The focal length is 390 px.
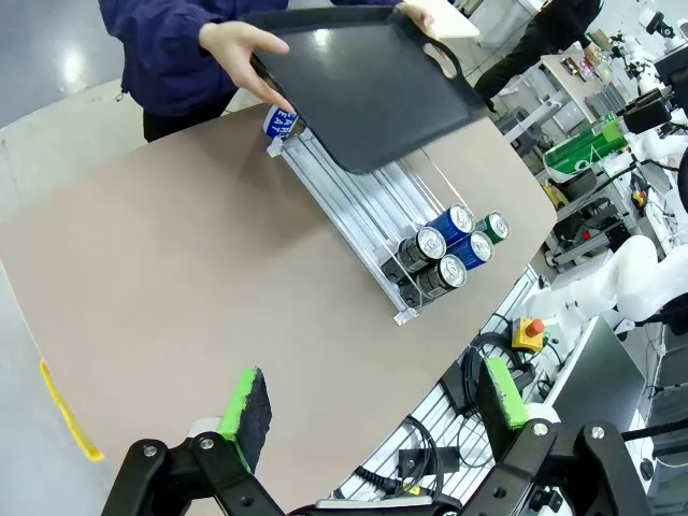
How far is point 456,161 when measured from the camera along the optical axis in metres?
0.883

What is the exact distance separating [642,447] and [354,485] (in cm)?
100.1

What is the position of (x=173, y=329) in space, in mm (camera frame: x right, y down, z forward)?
(-227, 89, 483)

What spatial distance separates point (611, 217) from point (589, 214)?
0.653ft

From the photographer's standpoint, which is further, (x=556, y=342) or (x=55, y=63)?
(x=55, y=63)

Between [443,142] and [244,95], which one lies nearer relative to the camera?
[443,142]

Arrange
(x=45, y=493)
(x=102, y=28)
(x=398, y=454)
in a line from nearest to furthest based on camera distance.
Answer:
(x=398, y=454) → (x=45, y=493) → (x=102, y=28)

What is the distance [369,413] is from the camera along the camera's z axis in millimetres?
561

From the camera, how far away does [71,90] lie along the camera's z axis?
141.6 cm

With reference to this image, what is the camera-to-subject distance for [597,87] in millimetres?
2083

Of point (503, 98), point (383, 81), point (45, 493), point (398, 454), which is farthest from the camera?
point (503, 98)

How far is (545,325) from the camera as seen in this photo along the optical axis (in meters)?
0.952

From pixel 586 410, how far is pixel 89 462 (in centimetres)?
153.1

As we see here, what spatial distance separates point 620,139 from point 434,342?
0.446 meters

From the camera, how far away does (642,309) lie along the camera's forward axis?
67.9 cm

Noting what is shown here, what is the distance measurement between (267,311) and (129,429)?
0.257 meters

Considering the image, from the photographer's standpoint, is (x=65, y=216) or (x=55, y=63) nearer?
(x=65, y=216)

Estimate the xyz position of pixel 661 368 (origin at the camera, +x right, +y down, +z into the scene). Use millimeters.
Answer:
(2914, 963, 2614)

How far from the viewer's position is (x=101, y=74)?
59.87 inches

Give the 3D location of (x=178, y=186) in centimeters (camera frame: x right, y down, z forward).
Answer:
(-25.4, -11.8, 55.9)

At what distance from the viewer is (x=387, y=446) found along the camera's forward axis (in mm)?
705

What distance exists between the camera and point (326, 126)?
19.22 inches

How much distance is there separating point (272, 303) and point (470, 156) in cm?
64.6
